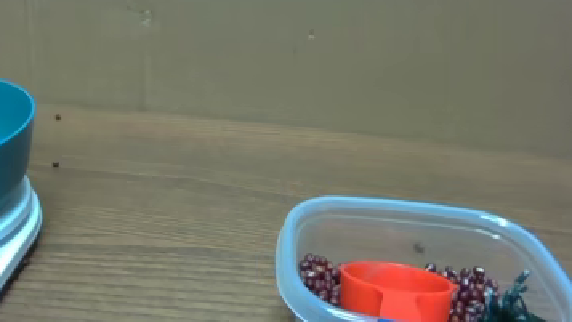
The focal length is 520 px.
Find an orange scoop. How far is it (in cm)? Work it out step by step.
Pixel: (391, 290)
Edges: (342, 282), (451, 302)
Size in the image = √((451 - 342)² + (302 - 282)²) = 111 px
Physical size ≈ 5.8 cm
Distance from the camera = focal length × physical size / size in the image = 520 × 5.8 / 111 = 27.2 cm
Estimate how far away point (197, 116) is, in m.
0.64
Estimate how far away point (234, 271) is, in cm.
38.4
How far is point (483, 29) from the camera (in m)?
0.55
